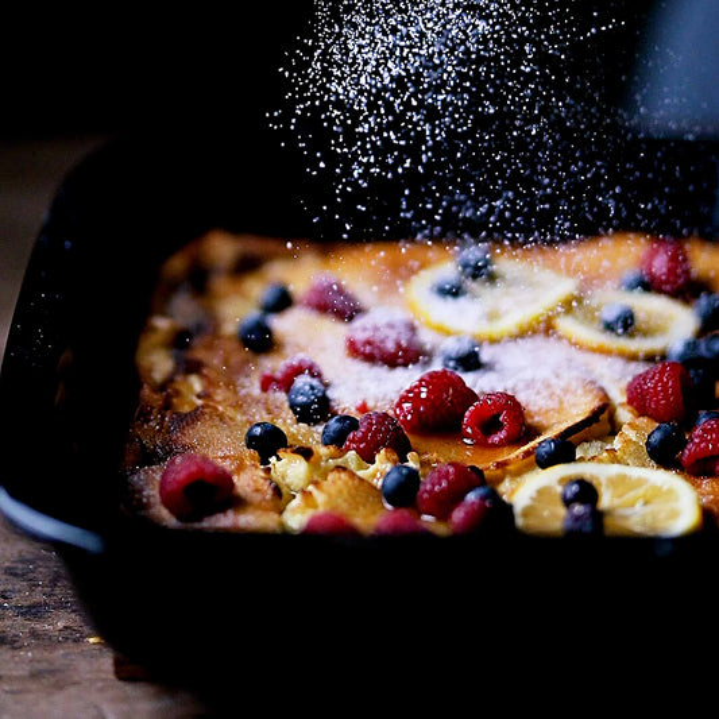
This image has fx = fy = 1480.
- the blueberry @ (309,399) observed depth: 45cm
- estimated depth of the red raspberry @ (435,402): 44cm
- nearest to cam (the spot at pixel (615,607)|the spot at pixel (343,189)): The spot at pixel (615,607)
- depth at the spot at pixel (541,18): 48cm
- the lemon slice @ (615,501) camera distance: 38cm
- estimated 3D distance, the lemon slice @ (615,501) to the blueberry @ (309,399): 11cm
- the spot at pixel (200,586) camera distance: 34cm
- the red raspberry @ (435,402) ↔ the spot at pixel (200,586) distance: 12cm
